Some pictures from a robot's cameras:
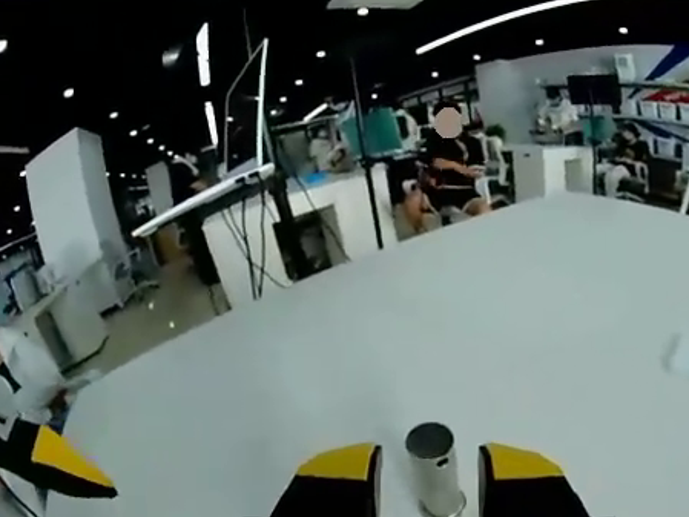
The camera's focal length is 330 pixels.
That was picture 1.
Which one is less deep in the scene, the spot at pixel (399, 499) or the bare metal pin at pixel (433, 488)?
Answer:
the bare metal pin at pixel (433, 488)
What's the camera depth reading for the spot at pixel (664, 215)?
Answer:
17.4 inches
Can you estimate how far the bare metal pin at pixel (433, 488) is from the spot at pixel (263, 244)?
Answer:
66.9 inches
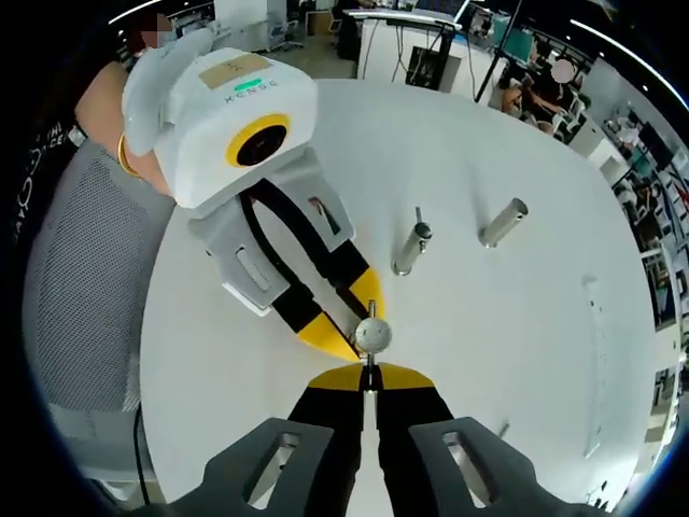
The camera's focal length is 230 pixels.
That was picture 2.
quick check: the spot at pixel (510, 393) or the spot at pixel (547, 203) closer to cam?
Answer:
the spot at pixel (510, 393)
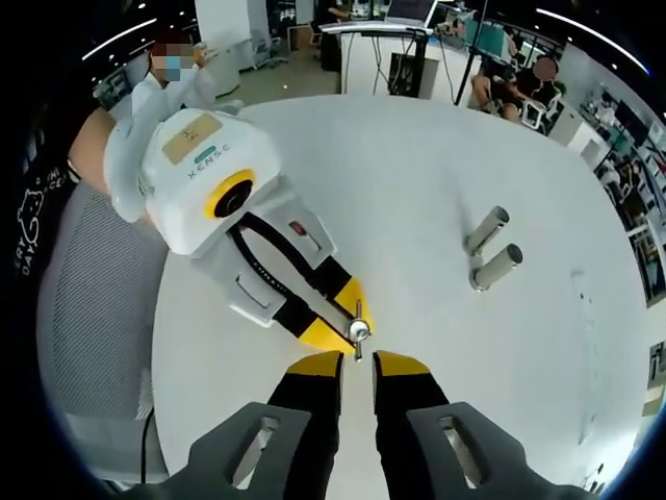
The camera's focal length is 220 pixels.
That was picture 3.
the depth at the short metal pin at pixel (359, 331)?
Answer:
4.9 inches
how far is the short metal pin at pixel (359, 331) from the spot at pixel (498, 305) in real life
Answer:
6.5 inches
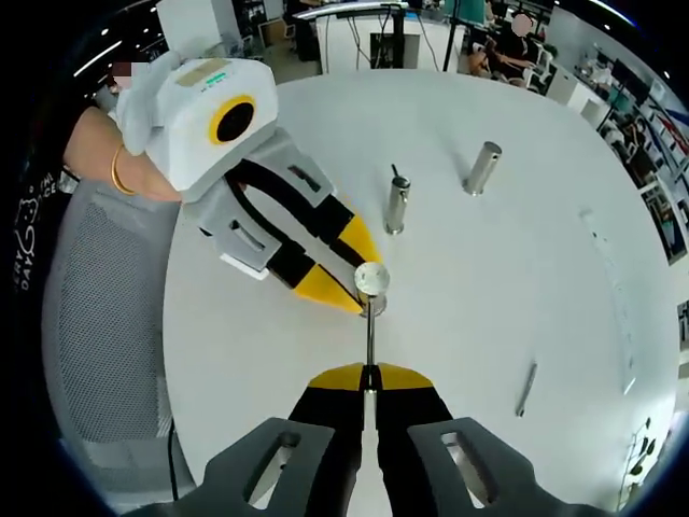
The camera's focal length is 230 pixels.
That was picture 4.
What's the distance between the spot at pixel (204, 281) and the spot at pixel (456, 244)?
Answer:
9.9 inches
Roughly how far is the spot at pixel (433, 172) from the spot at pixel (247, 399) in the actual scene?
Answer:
11.7 inches
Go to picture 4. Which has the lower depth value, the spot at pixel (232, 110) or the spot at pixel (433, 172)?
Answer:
the spot at pixel (232, 110)
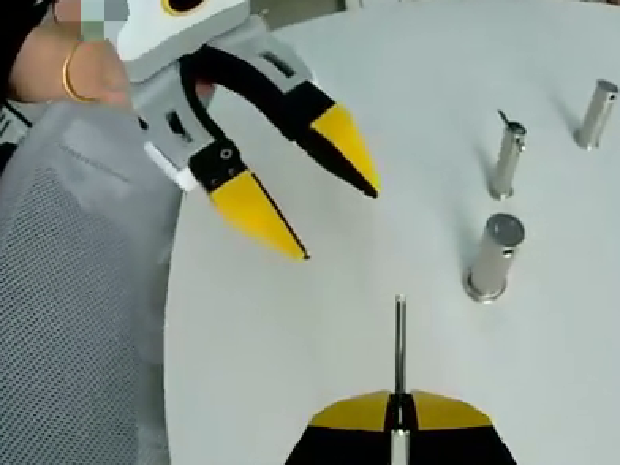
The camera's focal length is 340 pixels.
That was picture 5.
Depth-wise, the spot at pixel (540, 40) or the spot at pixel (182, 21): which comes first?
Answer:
the spot at pixel (182, 21)
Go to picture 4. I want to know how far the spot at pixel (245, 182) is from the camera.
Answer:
5.4 inches
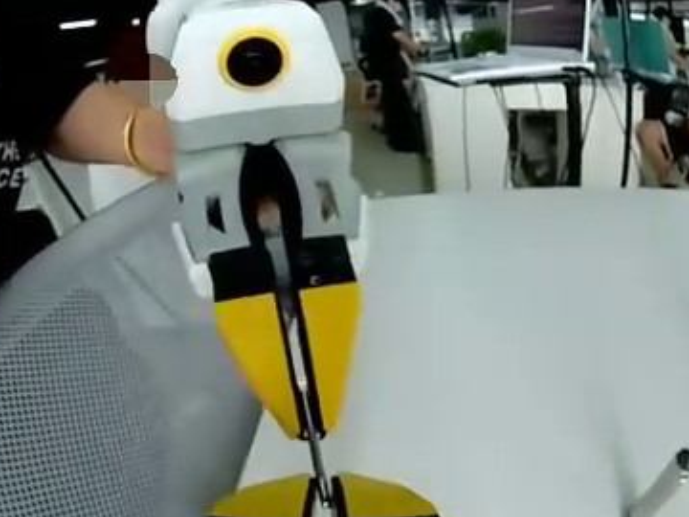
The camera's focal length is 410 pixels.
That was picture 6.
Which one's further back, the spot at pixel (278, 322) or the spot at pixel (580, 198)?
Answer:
the spot at pixel (580, 198)
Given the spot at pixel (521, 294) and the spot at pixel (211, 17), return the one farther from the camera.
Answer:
the spot at pixel (521, 294)
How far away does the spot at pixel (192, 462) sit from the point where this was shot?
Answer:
9.5 inches
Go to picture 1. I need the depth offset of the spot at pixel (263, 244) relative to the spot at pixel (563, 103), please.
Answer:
-57.4 inches
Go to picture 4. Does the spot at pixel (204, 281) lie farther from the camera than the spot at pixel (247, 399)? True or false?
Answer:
true
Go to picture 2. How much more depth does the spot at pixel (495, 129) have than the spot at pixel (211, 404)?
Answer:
8.1 inches
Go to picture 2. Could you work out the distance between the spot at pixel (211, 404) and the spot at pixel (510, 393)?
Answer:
10.7 inches
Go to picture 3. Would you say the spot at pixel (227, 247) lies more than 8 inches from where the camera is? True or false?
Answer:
false
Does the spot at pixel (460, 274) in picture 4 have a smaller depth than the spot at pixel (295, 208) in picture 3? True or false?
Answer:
false
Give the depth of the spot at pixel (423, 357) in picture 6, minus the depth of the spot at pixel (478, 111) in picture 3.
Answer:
-4.0 inches
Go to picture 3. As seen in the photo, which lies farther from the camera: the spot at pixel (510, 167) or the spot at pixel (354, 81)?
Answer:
the spot at pixel (354, 81)
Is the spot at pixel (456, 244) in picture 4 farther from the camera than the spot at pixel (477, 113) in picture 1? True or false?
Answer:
false
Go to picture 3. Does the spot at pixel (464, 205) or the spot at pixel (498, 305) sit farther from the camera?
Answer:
the spot at pixel (464, 205)
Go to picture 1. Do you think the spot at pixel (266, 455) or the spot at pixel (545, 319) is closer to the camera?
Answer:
the spot at pixel (266, 455)
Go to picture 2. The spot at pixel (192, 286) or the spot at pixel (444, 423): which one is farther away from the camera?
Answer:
the spot at pixel (192, 286)
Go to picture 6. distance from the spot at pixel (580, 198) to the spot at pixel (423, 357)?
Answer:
14.9 inches
